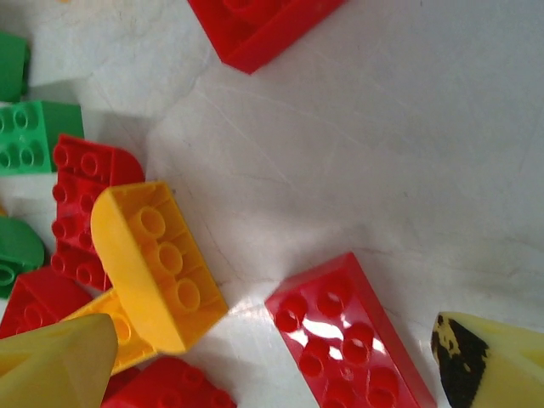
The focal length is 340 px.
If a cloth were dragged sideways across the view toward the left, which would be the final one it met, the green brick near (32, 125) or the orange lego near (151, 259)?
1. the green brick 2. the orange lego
1.
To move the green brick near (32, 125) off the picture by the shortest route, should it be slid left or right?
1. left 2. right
1.
